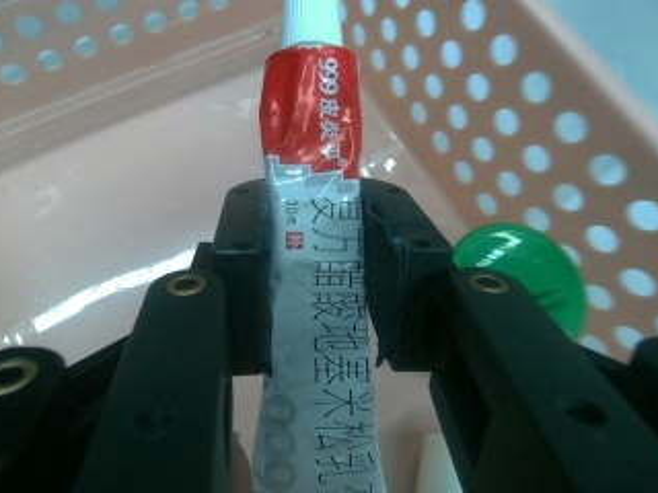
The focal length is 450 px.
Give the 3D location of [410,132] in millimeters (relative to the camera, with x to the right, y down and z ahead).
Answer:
(34, -48, 192)

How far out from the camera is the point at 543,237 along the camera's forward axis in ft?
0.426

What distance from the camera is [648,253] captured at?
0.126 meters

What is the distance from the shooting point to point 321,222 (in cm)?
9.1

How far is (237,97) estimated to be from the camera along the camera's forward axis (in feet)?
0.650

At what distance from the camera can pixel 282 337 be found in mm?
88

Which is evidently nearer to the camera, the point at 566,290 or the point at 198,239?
the point at 566,290

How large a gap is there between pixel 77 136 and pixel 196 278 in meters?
0.144

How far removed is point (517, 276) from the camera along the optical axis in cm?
12.6

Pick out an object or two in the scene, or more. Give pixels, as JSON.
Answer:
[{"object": "green round cap", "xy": [521, 270]}]

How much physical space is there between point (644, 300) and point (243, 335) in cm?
11.6

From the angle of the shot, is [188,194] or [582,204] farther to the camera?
[188,194]

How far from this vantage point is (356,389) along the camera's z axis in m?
0.088

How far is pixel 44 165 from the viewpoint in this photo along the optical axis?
176 mm

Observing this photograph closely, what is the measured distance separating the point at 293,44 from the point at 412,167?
0.114 m

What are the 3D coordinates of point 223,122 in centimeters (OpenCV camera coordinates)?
(-4.7, -5.5, 19.3)

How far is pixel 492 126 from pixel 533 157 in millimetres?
18
